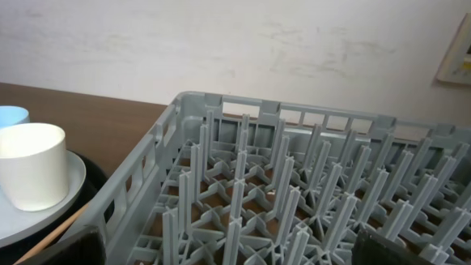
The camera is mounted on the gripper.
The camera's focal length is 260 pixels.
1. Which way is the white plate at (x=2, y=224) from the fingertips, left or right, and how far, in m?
Left: 0.251 metres.
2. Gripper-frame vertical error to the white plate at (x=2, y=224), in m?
Down: 0.128 metres.
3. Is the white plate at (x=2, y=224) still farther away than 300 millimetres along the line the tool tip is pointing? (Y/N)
N.
